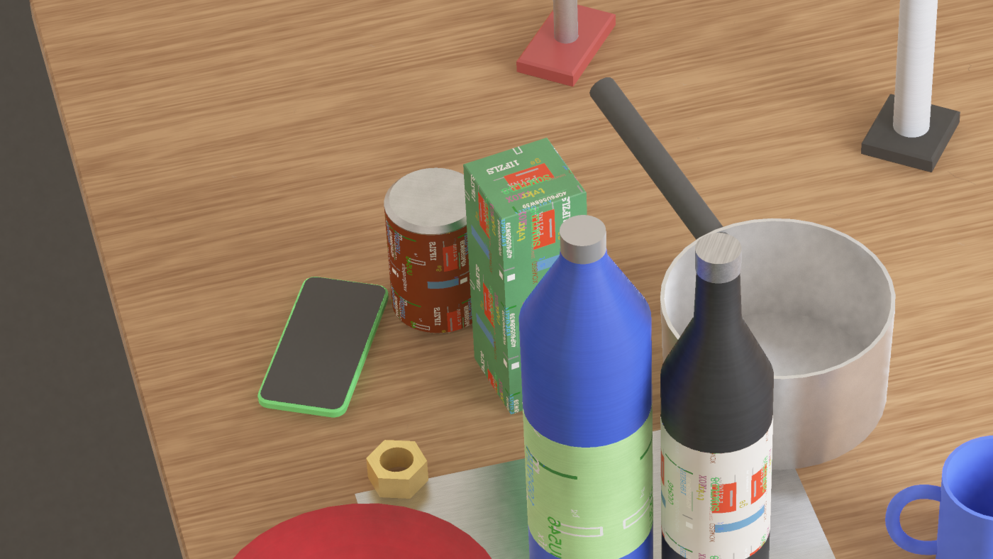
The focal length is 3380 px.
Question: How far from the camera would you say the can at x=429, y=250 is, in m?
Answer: About 2.51 m.

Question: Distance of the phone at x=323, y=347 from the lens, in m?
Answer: About 2.56 m.

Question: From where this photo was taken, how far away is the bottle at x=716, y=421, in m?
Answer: About 2.24 m.

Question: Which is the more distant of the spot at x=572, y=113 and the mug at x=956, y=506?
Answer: The spot at x=572, y=113.

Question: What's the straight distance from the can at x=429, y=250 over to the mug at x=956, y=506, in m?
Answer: About 0.46 m.

